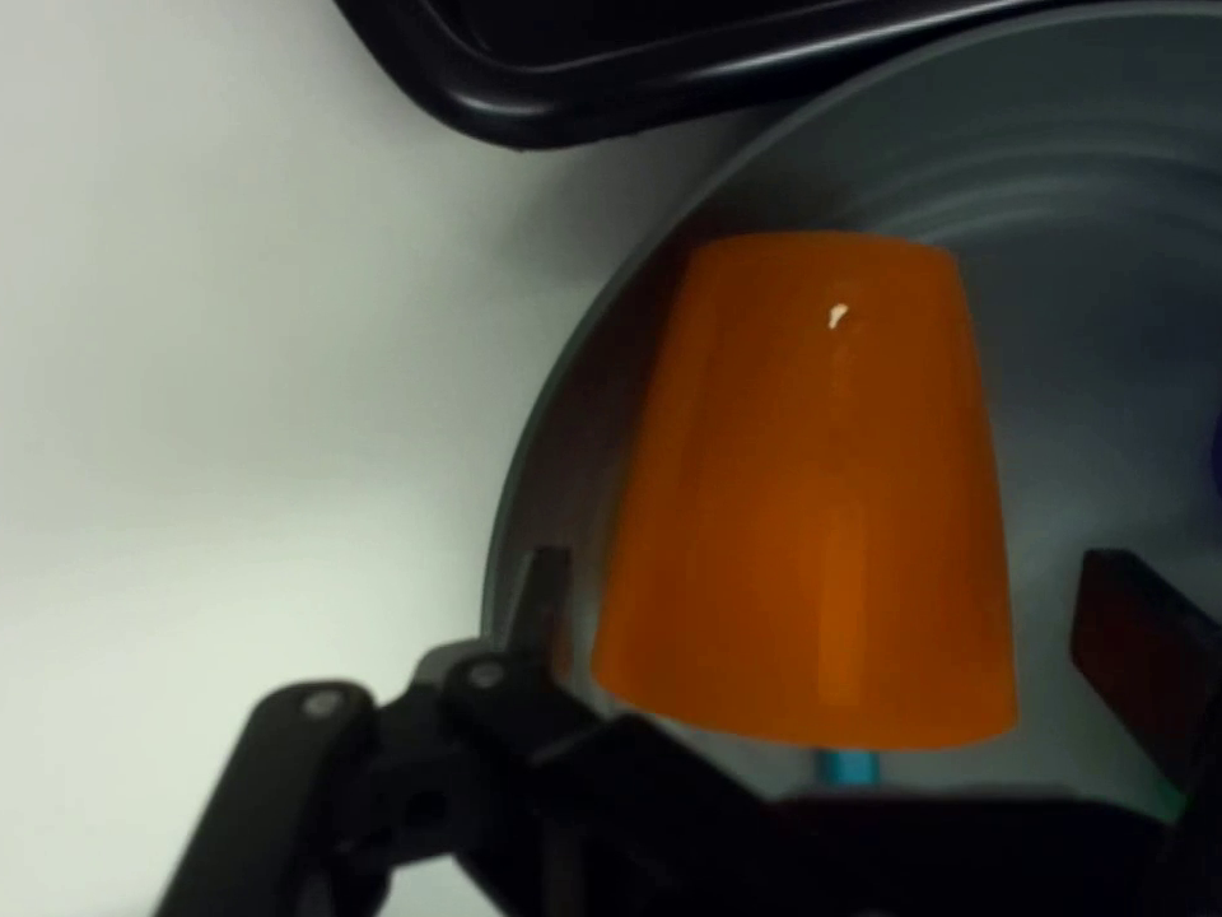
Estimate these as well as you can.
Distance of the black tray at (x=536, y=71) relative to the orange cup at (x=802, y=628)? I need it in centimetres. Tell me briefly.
Straight line: 10.9 cm.
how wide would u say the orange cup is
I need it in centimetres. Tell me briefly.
I'd put it at 6.4 cm.
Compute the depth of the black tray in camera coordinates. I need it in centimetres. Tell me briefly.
16.9 cm or so.
